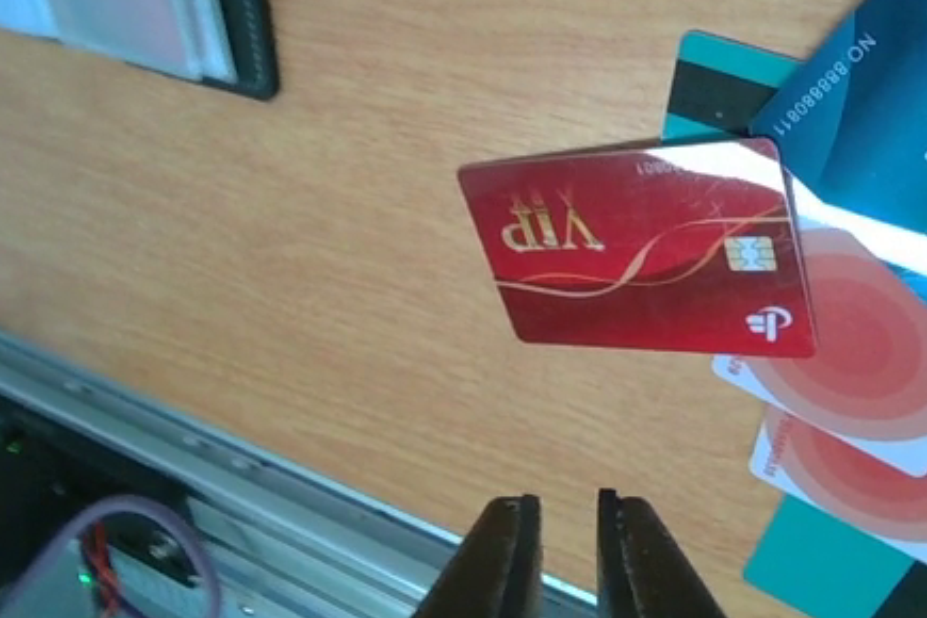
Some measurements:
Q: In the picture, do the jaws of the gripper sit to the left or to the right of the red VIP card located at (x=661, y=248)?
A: left
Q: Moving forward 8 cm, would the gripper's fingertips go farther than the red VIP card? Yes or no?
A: no
